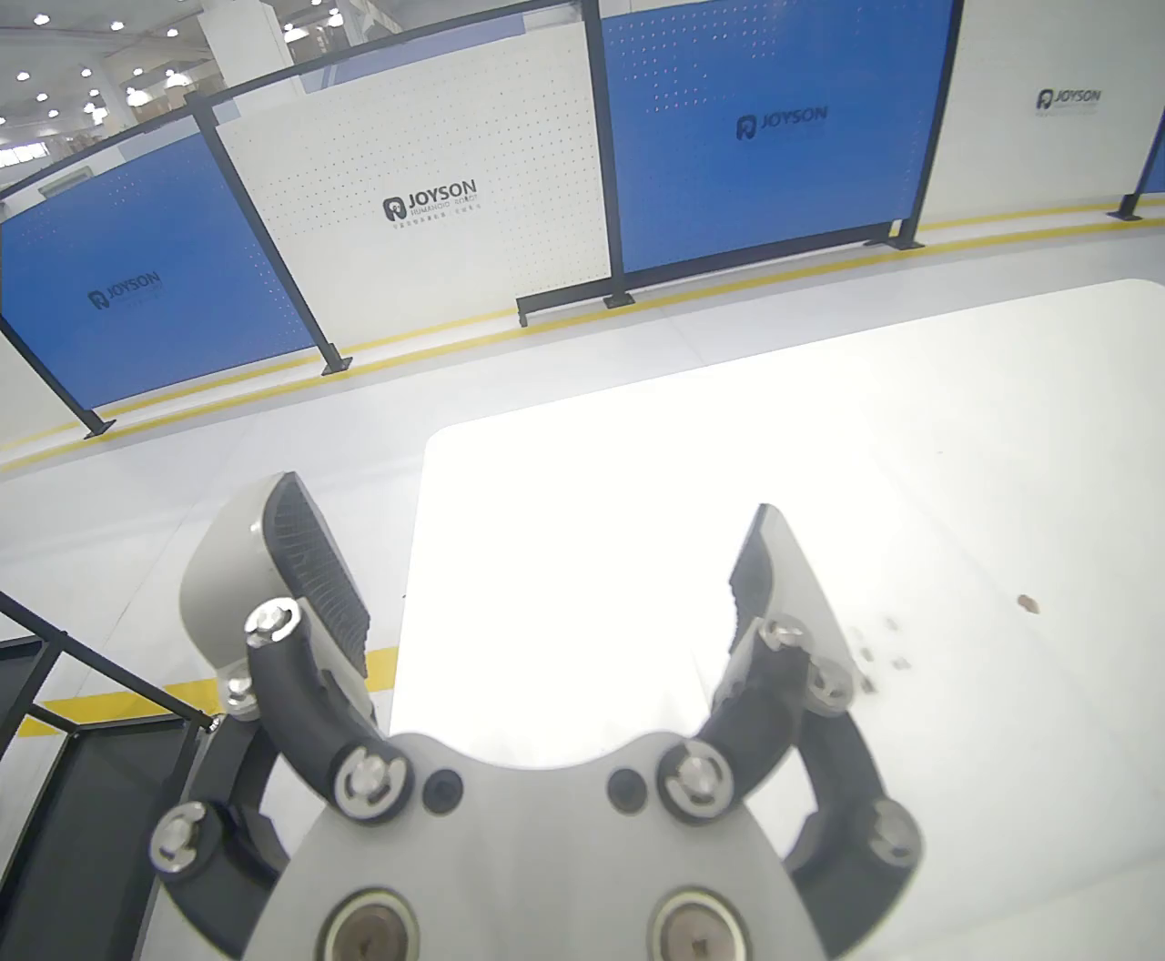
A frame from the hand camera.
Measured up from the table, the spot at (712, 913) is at 8.1 in.
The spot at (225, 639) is 8.1 in above the table.
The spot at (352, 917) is 8.4 in above the table.
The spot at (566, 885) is 8.2 in above the table.
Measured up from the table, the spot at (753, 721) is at 7.7 in.
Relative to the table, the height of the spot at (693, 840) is 8.0 in.
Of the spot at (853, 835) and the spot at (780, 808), the spot at (853, 835) is higher.
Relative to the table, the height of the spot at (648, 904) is 8.2 in.
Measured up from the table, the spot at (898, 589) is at 0.0 in.
